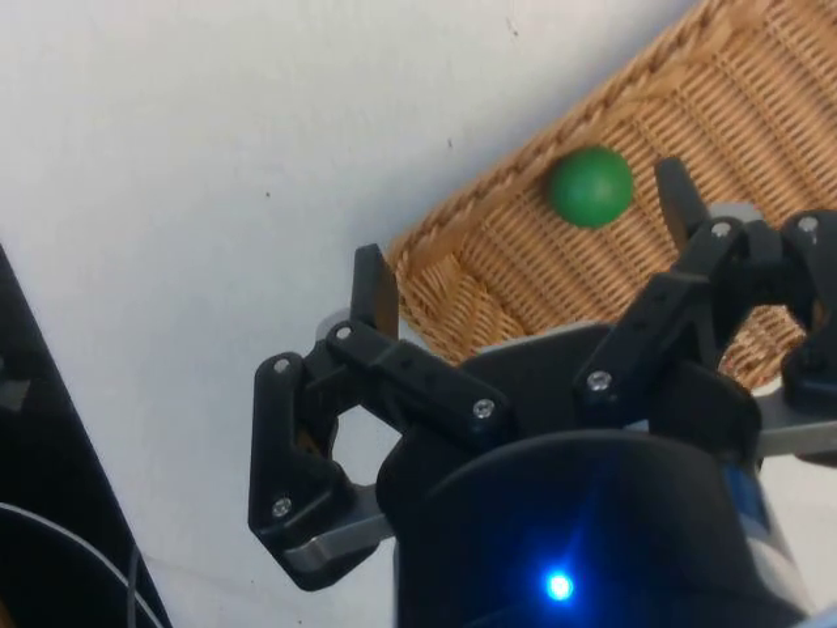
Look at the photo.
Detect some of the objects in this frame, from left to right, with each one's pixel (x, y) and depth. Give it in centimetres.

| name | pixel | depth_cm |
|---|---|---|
| green ball | [590, 187] | 40.1 |
| brown wicker basket | [743, 92] | 41.0 |

